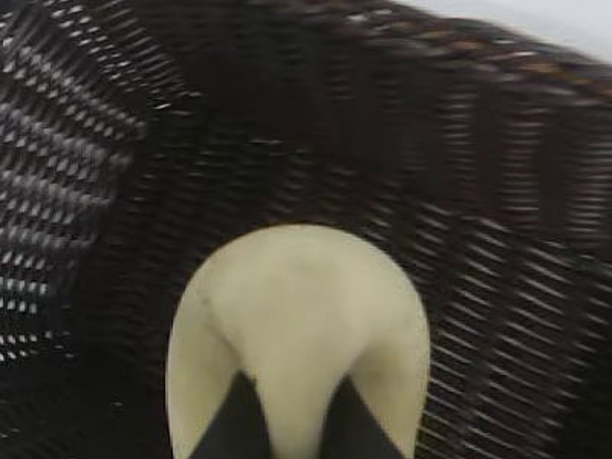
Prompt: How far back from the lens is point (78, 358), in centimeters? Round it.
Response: 35 cm

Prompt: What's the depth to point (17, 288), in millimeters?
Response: 343 mm

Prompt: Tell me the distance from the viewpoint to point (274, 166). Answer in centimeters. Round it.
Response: 36 cm

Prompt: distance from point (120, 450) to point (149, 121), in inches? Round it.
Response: 6 in

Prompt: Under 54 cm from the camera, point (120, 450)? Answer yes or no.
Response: yes

